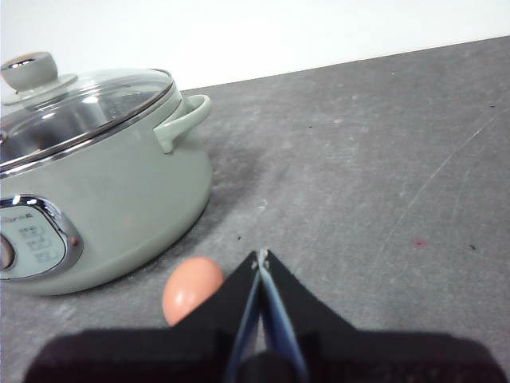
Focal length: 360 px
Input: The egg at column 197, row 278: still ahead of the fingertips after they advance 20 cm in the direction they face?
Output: no
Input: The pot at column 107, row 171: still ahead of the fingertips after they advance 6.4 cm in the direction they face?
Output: yes
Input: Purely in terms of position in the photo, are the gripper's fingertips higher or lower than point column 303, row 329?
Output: higher
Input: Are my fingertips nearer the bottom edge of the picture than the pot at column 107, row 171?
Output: yes
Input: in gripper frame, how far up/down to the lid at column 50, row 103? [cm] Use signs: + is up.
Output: 2.7
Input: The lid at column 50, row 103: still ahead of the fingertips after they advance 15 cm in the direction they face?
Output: yes
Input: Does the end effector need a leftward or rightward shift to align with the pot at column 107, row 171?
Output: left
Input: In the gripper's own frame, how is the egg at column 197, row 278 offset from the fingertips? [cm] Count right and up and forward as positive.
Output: [-4.7, -8.4, 10.8]
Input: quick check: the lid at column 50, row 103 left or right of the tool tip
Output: left
